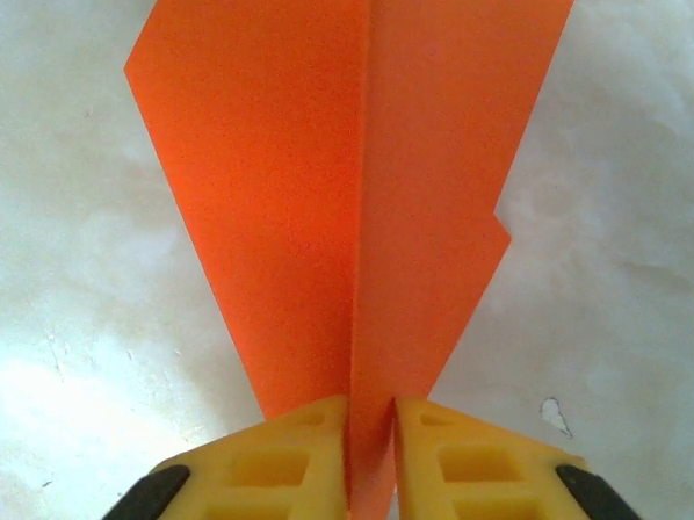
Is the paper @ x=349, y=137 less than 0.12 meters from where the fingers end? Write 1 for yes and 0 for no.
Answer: 1
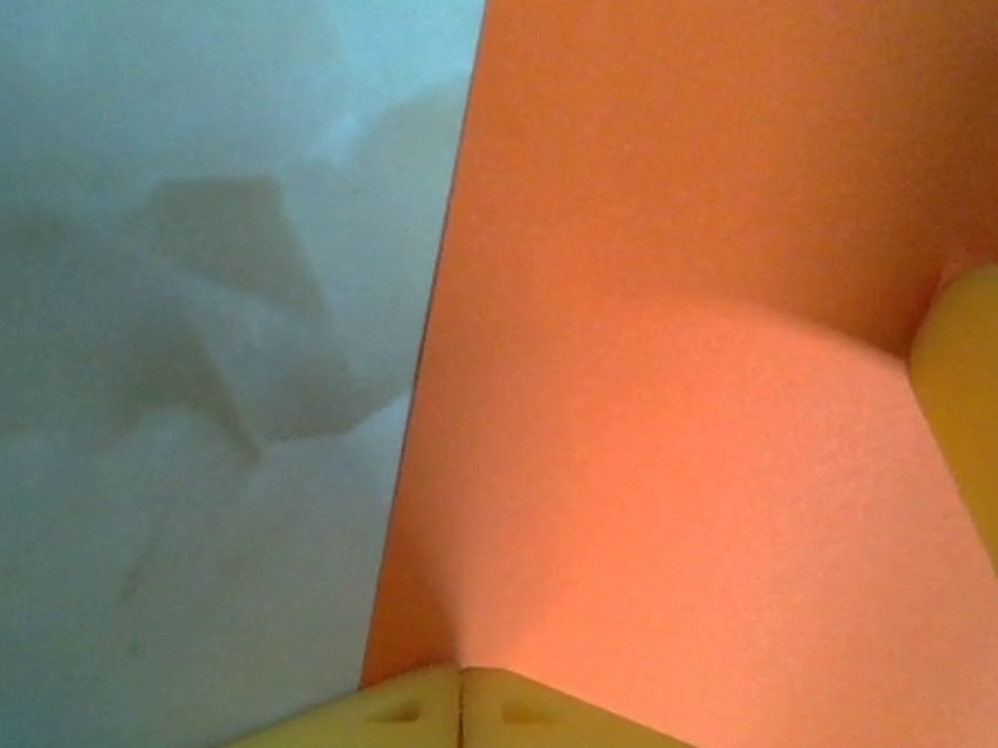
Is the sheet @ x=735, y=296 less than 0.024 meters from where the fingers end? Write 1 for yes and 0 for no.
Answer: 0
